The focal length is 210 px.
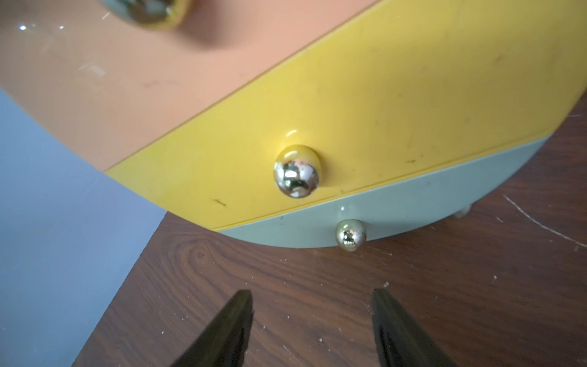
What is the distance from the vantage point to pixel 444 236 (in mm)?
175

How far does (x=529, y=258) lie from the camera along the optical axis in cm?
14.4

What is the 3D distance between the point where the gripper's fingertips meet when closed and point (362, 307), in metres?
0.11

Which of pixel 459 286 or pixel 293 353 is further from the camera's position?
pixel 293 353

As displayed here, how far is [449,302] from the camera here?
153 millimetres

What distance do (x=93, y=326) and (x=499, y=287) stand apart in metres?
0.62

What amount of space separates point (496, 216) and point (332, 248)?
140 mm

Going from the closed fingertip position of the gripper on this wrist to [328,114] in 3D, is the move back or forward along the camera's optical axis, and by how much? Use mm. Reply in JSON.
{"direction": "back", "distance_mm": 32}

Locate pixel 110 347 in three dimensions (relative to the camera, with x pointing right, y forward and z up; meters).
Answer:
(-0.292, 0.313, -0.232)

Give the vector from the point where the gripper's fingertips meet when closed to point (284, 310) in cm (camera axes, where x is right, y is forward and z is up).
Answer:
(-1.8, 11.5, -7.0)

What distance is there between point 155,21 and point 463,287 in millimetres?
215

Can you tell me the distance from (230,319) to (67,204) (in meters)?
0.48

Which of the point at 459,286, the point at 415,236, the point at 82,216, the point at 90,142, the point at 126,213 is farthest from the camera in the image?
the point at 126,213

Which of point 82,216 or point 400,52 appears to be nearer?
point 400,52

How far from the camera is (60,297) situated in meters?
0.36

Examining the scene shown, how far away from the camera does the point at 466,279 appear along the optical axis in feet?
0.51

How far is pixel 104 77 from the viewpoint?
64mm

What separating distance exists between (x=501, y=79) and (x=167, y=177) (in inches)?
4.83

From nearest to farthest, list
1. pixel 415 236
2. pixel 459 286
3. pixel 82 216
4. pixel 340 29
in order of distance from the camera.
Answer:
pixel 340 29, pixel 459 286, pixel 415 236, pixel 82 216

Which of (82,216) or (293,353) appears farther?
(82,216)

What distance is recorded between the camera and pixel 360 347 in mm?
165

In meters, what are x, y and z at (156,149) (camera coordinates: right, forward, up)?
(-0.058, 0.082, 0.013)

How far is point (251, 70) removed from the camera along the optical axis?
0.06 metres

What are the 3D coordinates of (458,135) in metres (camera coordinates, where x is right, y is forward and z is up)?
(0.050, 0.065, 0.015)

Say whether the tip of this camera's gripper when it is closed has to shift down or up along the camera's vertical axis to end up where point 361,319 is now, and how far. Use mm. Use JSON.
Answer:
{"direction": "down", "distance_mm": 56}

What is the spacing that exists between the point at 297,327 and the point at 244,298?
0.480 ft

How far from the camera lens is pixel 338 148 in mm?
72
